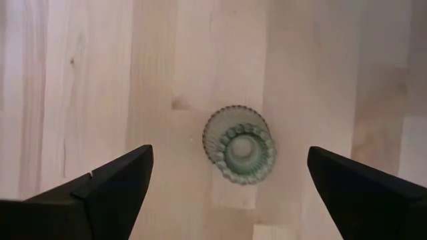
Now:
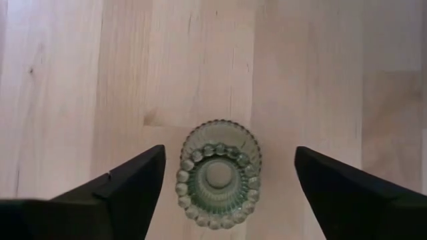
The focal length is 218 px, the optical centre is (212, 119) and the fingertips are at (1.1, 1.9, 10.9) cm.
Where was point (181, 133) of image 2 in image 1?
[203, 116]
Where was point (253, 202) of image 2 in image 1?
[269, 169]
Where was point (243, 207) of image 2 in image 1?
[263, 171]
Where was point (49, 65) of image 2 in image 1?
[87, 55]
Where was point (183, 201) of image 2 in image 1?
[221, 164]
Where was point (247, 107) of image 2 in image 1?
[259, 95]
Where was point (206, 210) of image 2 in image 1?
[233, 173]
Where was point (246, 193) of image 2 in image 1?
[264, 161]
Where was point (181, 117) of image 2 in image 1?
[202, 103]
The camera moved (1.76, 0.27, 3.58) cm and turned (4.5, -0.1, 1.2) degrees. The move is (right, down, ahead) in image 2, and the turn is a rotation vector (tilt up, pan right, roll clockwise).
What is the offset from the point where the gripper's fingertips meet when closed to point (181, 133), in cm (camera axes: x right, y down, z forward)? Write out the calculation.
In image 1: (203, 116)
Lens distortion: small
With the camera's turn undone = (203, 116) rotated by (-4.5, 0.1, -1.2) degrees = (203, 133)
Shift in x = 203 - 181 = 22 px
Pixels from centre = 203 - 212 = -9 px
Depth = (focal length * move right - pixels from centre * move ahead) / shift = (218 * 1.76 - (-9) * 3.58) / 22 = (383.68 - (-32.22)) / 22 = 415.9 / 22 = 18.9 cm
Right of the camera = (x - centre x) * depth / focal length = (181 - 212) * 18.9 / 218 = -2.7 cm
Down from the camera = (y - centre y) * depth / focal length = (133 - 119) * 18.9 / 218 = 1.2 cm
Offset = (right, down, depth) - fingertips = (-2.7, 1.2, 18.9) - (1.1, 1.9, 10.9) = (-3.8, -0.7, 8.0) cm
Between the fingers? no
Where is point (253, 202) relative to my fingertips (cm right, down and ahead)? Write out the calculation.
In image 1: (269, 169)
Lens distortion: small
With the camera's turn undone = (269, 169) rotated by (-4.5, 0.1, -1.2) degrees = (272, 186)
Shift in x = 272 - 253 = 19 px
Pixels from centre = 272 - 212 = 60 px
Depth = (focal length * move right - pixels from centre * move ahead) / shift = (218 * 1.76 - 60 * 3.58) / 19 = (383.68 - 214.8) / 19 = 168.88 / 19 = 8.9 cm
Right of the camera = (x - centre x) * depth / focal length = (253 - 212) * 8.9 / 218 = 1.7 cm
Down from the camera = (y - centre y) * depth / focal length = (202 - 119) * 8.9 / 218 = 3.4 cm
Offset = (right, down, depth) - fingertips = (1.7, 3.4, 8.9) - (1.1, 1.9, 10.9) = (0.6, 1.5, -2.0) cm
Between the fingers? yes
